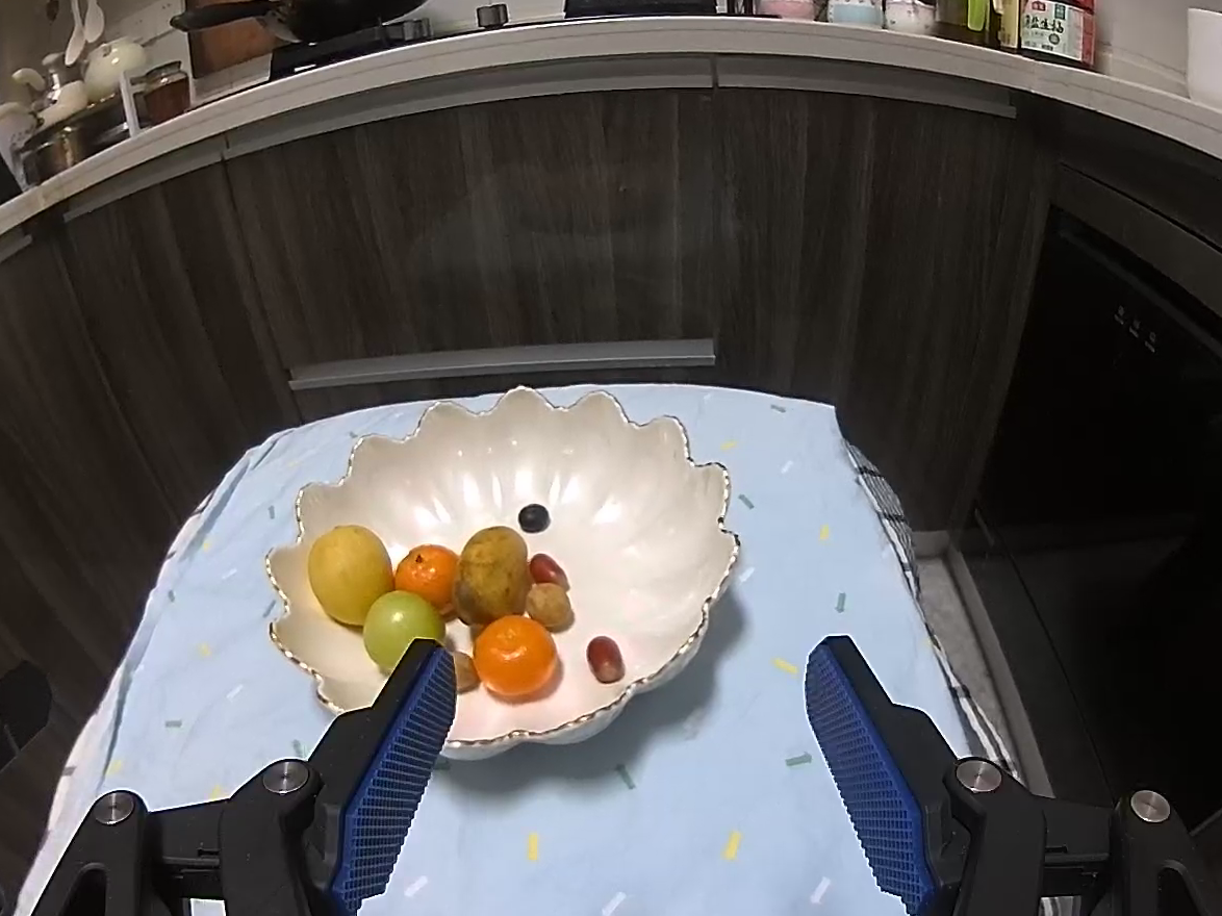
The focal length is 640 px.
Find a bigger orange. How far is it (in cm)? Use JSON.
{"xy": [513, 651], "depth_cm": 32.7}
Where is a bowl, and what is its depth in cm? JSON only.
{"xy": [640, 538], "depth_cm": 42.3}
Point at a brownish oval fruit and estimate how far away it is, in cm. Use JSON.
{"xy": [548, 604], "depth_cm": 36.5}
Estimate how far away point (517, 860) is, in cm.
26.9
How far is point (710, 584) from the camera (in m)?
0.338
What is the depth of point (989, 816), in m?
0.063
